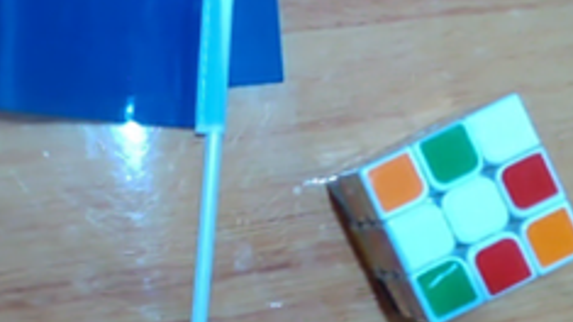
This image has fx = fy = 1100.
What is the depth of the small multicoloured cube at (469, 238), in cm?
34.6
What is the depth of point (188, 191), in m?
0.395
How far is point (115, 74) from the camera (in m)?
0.388
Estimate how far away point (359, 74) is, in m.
0.396
